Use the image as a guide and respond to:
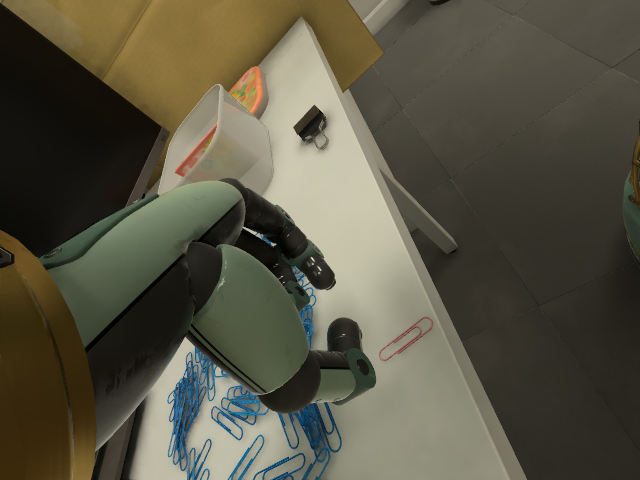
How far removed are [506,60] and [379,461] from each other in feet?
4.66

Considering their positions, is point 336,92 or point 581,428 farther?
point 581,428

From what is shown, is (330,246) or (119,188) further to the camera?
(119,188)

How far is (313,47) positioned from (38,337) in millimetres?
498

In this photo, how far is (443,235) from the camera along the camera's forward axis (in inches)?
37.12

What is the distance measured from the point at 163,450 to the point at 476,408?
10.91 inches

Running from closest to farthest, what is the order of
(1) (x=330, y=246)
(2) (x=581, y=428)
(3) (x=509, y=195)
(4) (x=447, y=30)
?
(1) (x=330, y=246)
(2) (x=581, y=428)
(3) (x=509, y=195)
(4) (x=447, y=30)

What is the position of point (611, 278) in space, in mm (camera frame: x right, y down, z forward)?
(642, 85, 740)

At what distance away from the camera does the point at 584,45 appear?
1.02 m

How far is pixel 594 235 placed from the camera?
2.606ft

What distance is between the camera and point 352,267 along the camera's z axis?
9.34 inches

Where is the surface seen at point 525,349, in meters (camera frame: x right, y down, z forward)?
(0.484, 0.258, 0.791)

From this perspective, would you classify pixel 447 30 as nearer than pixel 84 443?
No

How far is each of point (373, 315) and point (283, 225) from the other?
9.3cm

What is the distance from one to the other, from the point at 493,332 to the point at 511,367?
89mm

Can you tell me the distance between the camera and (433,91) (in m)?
1.38

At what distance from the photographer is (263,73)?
0.54 m

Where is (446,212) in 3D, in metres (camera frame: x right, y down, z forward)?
(0.413, -0.090, 1.094)

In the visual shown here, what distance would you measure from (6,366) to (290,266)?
117mm

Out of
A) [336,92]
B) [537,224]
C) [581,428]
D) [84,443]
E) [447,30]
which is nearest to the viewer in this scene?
[84,443]

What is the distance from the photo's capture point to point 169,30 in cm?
53.1

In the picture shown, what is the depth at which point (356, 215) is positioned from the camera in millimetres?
257

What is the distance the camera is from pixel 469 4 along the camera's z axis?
1.46 metres
